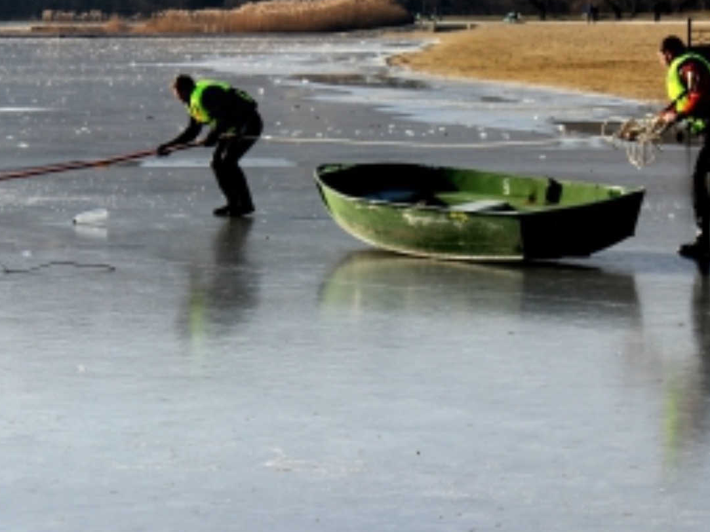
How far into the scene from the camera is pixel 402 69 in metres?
59.5

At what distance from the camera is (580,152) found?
1047 inches

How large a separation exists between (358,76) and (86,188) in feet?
105

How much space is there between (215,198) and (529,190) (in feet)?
15.2

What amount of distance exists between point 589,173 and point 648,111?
12.6 m

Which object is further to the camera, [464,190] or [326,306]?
[464,190]

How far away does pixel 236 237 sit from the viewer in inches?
691

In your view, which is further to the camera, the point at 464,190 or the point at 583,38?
the point at 583,38

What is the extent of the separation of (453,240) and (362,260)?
28.8 inches

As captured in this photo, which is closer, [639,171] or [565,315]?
[565,315]

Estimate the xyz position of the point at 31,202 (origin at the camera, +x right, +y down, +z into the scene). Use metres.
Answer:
(-2.83, -0.56, 20.56)

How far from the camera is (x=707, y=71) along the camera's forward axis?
623 inches

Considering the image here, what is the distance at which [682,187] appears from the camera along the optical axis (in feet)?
71.6

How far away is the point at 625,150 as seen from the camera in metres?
26.5

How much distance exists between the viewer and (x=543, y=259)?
612 inches

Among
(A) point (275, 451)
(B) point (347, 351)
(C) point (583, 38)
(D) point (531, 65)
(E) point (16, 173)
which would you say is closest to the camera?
(A) point (275, 451)

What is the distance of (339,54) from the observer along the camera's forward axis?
7861 cm

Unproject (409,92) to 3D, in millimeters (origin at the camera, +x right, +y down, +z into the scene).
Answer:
(1031, -3299, 44655)

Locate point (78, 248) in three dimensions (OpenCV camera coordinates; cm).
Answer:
(-197, -12, 1677)

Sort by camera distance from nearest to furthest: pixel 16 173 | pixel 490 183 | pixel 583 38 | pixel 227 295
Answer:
pixel 227 295
pixel 490 183
pixel 16 173
pixel 583 38

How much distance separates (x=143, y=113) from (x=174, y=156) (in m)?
10.9

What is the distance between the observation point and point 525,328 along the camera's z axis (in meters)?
12.8

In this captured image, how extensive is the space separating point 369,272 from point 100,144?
1401 cm
